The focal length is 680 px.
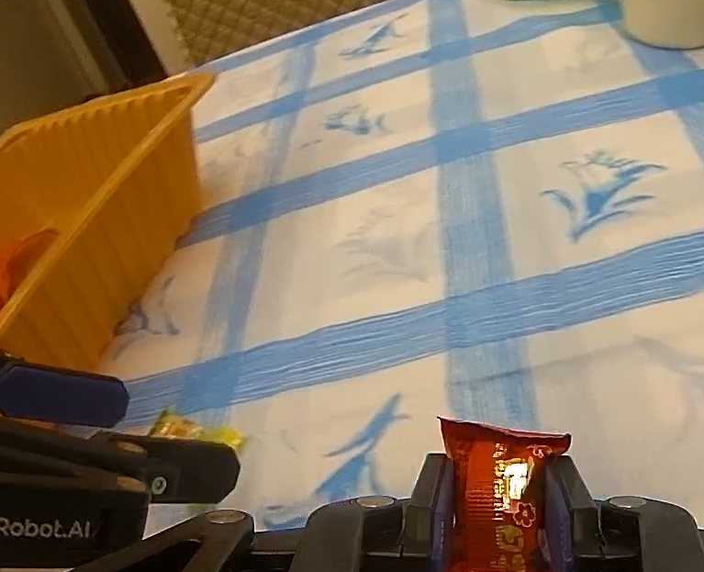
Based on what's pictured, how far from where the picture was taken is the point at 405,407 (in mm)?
222

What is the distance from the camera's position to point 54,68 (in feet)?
9.316

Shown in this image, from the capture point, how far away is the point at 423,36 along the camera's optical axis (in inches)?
17.39

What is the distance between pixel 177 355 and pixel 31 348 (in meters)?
0.065

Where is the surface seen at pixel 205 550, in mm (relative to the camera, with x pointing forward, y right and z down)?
(83, -20, 34)

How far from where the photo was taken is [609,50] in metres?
0.342

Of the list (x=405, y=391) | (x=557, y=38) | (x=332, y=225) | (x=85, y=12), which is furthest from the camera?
(x=85, y=12)

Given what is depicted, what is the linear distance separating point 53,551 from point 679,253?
8.32 inches

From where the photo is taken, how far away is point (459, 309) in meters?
0.244

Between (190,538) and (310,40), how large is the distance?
482 mm

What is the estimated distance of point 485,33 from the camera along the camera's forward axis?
411 mm

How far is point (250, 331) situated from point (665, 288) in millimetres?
164

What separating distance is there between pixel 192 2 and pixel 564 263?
105.6 centimetres

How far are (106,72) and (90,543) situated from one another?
11.053 feet

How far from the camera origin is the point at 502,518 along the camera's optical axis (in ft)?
0.437

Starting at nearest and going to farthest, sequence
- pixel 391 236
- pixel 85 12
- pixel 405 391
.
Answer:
pixel 405 391 → pixel 391 236 → pixel 85 12

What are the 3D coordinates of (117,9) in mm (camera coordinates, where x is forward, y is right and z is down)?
(2972, -1174, -1295)

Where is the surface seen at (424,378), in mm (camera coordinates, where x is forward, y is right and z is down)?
(228, 24, 31)

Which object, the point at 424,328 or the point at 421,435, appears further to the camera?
the point at 424,328

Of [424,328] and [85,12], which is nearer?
[424,328]

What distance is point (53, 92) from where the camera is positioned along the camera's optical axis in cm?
281.7

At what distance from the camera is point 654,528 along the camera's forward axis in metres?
0.081
